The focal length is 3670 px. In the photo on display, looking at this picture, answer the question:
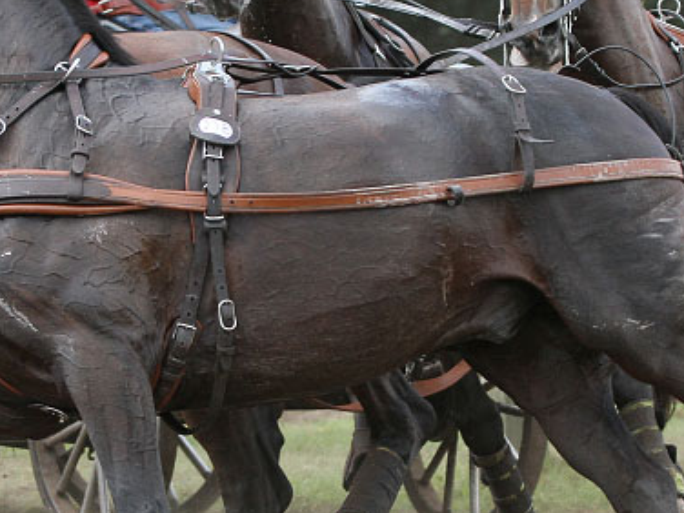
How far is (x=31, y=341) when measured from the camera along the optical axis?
9.39m

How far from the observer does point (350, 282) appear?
963cm

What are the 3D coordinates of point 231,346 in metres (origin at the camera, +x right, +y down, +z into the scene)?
(-0.29, 0.24, 9.59)

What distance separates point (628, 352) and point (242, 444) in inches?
101

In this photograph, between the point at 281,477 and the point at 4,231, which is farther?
the point at 281,477

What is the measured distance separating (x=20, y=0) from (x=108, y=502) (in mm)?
5305

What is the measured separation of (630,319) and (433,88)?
2.77 ft

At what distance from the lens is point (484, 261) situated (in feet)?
32.3

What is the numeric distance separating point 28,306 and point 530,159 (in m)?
1.44

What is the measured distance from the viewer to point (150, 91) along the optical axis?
9842mm

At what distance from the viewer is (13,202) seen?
9358 millimetres

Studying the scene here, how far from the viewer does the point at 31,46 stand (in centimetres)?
999

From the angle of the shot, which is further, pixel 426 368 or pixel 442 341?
pixel 426 368

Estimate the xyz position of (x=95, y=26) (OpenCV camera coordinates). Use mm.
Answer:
(-684, -639, 10182)

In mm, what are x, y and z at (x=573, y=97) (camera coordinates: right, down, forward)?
(644, -442, 10199)

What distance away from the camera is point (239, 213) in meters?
9.49

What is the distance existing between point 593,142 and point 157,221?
1.31 m

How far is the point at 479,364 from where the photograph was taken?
427 inches

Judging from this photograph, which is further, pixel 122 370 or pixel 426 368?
pixel 426 368

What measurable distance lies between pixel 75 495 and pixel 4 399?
768 centimetres

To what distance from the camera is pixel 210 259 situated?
31.1ft
